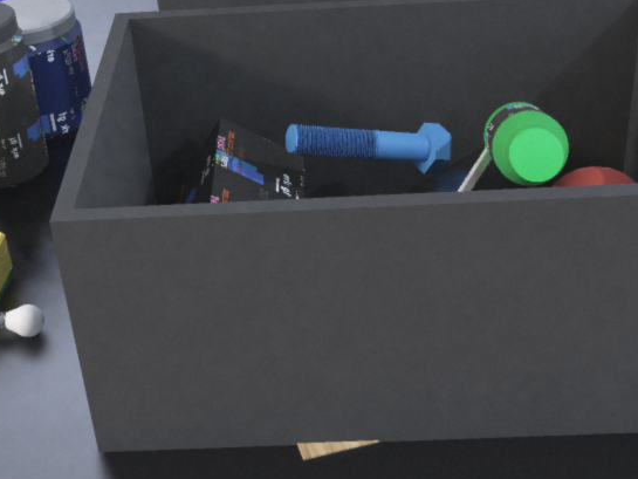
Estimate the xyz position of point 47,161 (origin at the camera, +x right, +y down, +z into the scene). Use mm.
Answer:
(-229, -66, 968)

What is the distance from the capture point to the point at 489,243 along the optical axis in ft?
2.02

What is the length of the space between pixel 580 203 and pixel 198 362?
23.0 cm

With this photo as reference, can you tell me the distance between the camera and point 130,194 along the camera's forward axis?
0.79 m

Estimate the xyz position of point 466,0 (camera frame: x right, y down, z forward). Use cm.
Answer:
(10.2, -16.6, 80.3)

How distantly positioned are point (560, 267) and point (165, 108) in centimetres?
34.7

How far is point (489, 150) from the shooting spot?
0.74m

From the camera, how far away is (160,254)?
61.8 cm

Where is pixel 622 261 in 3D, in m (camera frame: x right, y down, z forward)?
(0.162, 0.012, 0.624)

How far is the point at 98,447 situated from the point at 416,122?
1.097ft

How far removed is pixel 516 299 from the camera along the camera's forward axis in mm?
638

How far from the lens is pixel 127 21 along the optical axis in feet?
2.63

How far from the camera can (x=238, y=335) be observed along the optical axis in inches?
25.63

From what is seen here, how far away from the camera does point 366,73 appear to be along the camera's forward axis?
0.83 meters

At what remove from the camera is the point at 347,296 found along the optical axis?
25.03 inches
